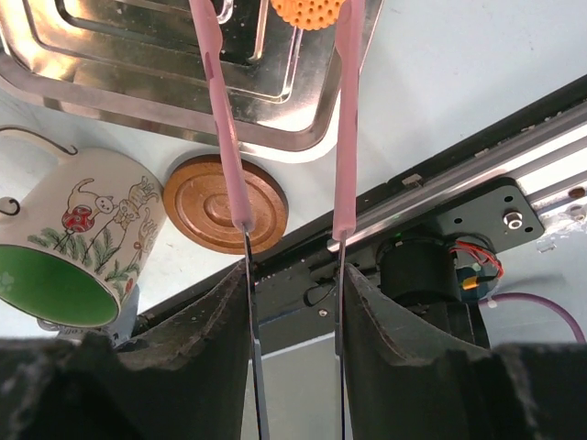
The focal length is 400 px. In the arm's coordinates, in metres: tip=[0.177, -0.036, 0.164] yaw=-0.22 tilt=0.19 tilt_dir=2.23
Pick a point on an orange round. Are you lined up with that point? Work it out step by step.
Orange round: at (196, 203)
Where the gripper would land: (330, 87)
Offset right in the picture ≈ -0.111 m
Offset up in the picture ≈ -0.110 m
Picture right, in the arm's axes = (cos(yaw), sin(yaw)) = (cos(-0.22), sin(-0.22)) = (0.976, -0.218)
Picture up, in the arm's axes = (-sin(yaw), cos(yaw)) = (0.218, 0.976)
Move = offset right × picture right + offset up × picture up = -0.111 × (0.976, -0.218) + (-0.110) × (0.218, 0.976) = (-0.132, -0.083) m
Goal = tip + move = (0.177, -0.036) + (-0.132, -0.083) = (0.045, -0.119) m
Distance to move = √((-0.132)² + (-0.083)²) = 0.156 m
Lined up (within 0.02 m)? 0.156 ≥ 0.02, so no
